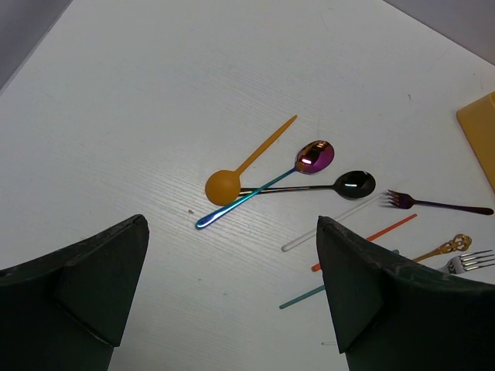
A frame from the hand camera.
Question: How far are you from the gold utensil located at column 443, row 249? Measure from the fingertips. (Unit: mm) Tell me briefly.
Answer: 428 mm from the fingertips.

